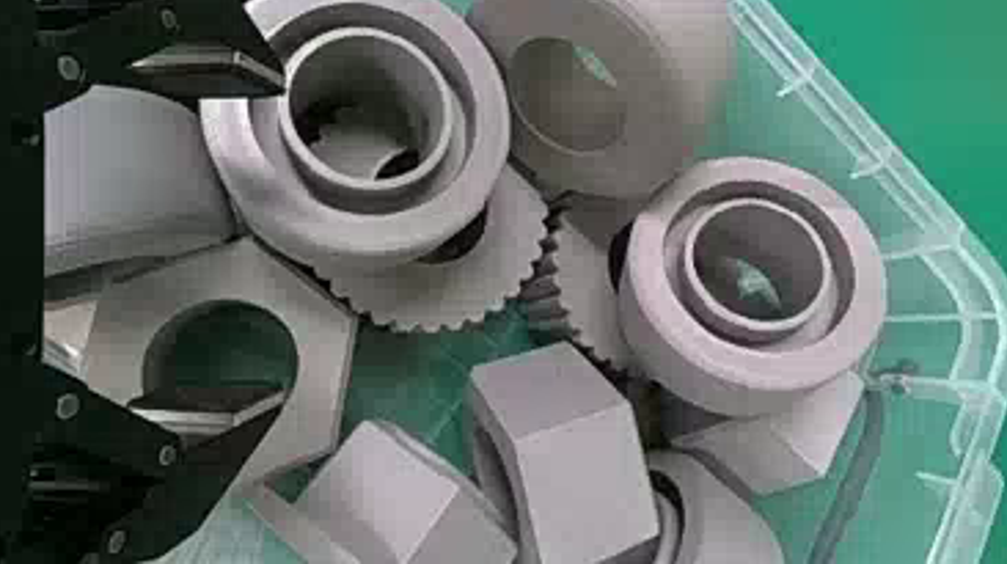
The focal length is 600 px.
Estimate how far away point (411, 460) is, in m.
0.205
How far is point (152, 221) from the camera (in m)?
0.191
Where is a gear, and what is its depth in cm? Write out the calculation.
Pixel: (430, 295)
Endpoints: (371, 318), (546, 213)
Span in pixels = sqrt((546 - 371)**2 + (318 - 213)**2) = 204 px
Physical span ~ 8.8 cm
Distance = focal length * physical span / span in pixels = 600 * 8.8 / 204 = 25.9 cm
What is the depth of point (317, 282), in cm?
23.6
